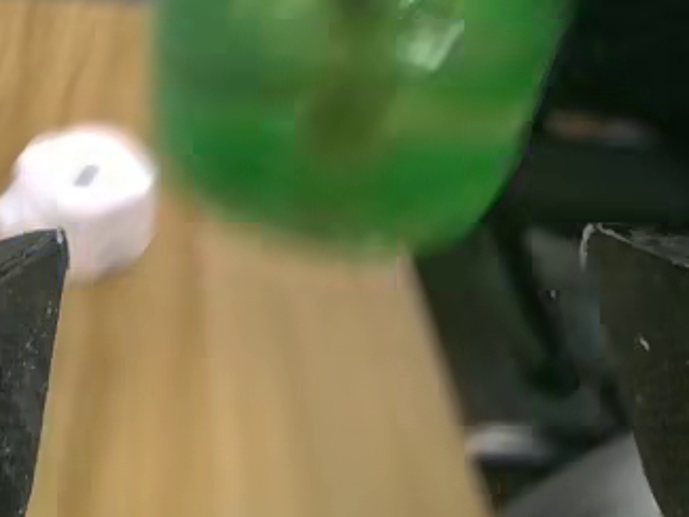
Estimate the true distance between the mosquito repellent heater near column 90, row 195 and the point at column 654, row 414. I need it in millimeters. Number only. 304
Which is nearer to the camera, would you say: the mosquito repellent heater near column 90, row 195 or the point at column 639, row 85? mosquito repellent heater near column 90, row 195
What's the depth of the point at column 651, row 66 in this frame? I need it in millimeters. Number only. 901
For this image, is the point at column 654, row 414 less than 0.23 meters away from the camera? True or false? true
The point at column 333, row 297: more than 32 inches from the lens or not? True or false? false
